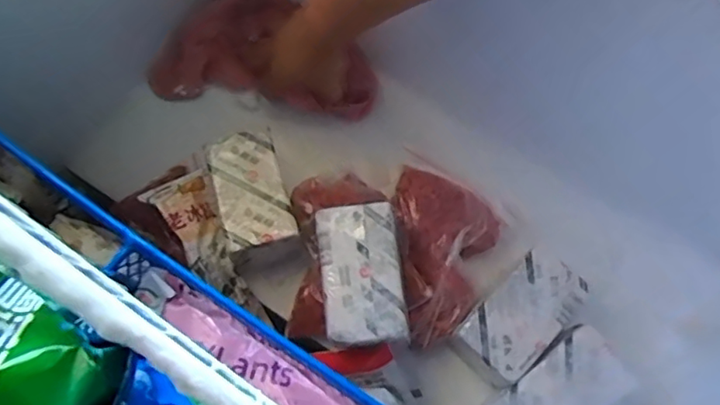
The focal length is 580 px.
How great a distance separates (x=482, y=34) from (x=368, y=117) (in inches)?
5.81

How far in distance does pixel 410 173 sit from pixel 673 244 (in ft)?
0.894

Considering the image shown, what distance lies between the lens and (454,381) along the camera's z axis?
547 mm

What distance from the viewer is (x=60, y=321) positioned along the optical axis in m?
0.134

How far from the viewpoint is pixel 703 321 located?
0.547 meters

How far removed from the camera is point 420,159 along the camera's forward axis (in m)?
0.617

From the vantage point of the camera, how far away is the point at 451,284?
0.543 m

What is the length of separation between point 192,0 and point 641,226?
1.734 feet

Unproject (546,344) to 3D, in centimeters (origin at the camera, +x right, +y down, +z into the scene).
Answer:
(16.4, 12.4, 50.7)

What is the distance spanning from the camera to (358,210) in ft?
1.667

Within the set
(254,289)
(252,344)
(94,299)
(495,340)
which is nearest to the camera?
(94,299)

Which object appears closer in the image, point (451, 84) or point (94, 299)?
point (94, 299)

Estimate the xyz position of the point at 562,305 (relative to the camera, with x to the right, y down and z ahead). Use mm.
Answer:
(181, 92, 516)

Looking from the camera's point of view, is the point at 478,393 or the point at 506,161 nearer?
the point at 478,393

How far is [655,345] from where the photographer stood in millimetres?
555

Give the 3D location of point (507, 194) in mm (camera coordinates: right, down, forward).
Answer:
(159, -9, 625)

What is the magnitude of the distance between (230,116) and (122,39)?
133 mm

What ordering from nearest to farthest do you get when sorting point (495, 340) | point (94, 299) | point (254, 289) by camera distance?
1. point (94, 299)
2. point (495, 340)
3. point (254, 289)

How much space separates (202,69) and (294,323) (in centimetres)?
31.2

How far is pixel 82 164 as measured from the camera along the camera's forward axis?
60.2 cm

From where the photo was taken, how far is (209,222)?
21.86 inches

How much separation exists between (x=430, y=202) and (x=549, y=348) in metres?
0.177
